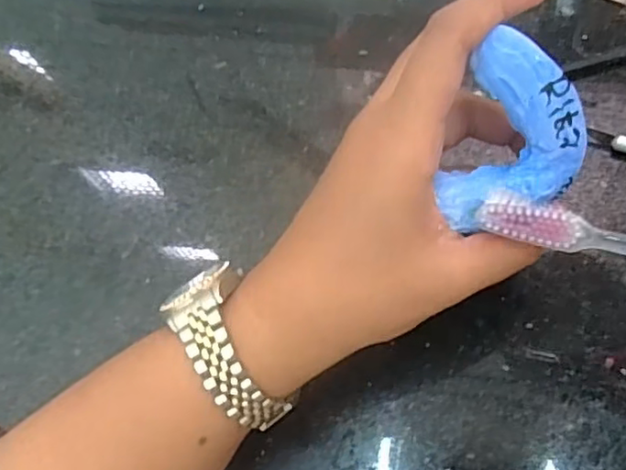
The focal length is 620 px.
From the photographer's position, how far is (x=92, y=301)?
32.0 cm

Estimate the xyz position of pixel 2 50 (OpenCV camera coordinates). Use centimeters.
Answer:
(-17.1, -10.3, 39.1)

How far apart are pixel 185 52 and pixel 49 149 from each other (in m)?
0.089

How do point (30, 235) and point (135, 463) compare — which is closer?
point (135, 463)

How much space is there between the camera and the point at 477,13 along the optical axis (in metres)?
0.193

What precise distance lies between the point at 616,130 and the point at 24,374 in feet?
1.020

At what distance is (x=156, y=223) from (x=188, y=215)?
0.016 metres

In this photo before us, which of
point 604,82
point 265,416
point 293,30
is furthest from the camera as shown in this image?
point 293,30

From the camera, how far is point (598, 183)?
291 millimetres

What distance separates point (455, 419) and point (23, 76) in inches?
11.82

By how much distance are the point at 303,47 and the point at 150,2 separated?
102 mm

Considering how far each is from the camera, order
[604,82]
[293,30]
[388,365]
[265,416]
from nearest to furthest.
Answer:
[265,416] < [388,365] < [604,82] < [293,30]

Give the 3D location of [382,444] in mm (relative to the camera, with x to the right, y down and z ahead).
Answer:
(31, 91, 266)

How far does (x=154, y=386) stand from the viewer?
218 millimetres

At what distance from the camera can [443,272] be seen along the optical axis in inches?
8.03

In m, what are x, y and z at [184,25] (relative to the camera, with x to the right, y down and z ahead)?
(-0.071, -0.121, 0.382)

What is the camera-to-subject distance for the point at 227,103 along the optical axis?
0.352 meters

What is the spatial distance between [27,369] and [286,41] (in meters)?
0.213

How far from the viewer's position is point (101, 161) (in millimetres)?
351

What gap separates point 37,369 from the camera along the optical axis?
31.2 centimetres

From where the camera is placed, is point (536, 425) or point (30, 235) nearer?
point (536, 425)

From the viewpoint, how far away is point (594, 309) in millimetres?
268
